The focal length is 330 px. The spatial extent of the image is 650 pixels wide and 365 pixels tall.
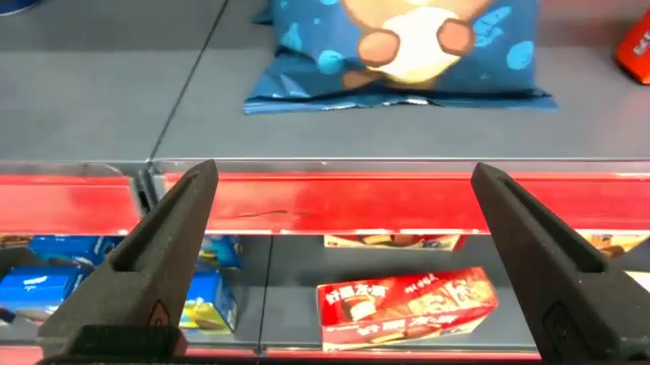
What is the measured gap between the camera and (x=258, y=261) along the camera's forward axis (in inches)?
23.95

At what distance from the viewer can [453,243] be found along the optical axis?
1.984 feet

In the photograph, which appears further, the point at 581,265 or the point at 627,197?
the point at 627,197

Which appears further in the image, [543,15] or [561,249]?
[543,15]

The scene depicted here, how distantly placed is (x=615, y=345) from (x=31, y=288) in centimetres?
60.9

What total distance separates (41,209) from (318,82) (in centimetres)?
19.7

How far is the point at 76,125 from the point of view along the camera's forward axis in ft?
0.742

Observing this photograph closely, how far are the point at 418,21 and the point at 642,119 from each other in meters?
0.168

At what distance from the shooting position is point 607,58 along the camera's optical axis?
269mm

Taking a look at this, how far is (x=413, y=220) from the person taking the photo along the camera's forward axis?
21.0cm

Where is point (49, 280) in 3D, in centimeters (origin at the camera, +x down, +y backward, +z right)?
(13.7, -45.6, -38.1)

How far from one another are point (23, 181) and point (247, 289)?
422 millimetres

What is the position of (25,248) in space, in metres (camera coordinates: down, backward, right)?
(0.121, -0.598, -0.541)

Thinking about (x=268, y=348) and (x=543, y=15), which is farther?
(x=268, y=348)

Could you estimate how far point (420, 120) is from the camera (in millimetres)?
222

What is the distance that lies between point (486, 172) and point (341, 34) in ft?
0.396

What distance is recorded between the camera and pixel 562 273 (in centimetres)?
7.6

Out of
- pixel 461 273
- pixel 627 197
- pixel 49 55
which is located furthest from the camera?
pixel 461 273

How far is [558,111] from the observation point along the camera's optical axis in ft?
0.738

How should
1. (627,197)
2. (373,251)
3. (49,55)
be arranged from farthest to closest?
(373,251) → (49,55) → (627,197)

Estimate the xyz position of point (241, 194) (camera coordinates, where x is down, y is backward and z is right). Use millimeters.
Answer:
(7, -204, -50)

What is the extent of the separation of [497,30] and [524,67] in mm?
33

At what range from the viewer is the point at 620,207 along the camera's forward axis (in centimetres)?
20.2
